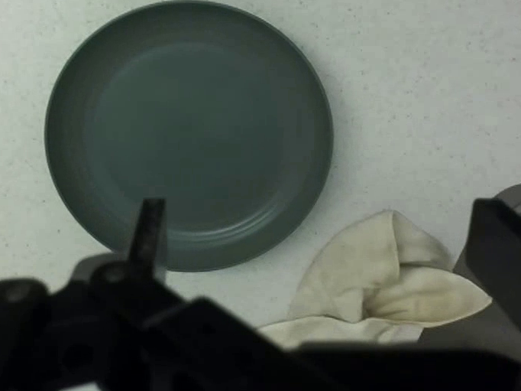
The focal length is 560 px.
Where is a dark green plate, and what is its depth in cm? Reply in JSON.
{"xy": [189, 123], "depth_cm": 51.4}
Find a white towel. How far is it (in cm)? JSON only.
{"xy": [382, 291], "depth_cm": 55.2}
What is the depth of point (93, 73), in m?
0.491
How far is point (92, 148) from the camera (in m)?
0.521
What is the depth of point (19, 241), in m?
0.561
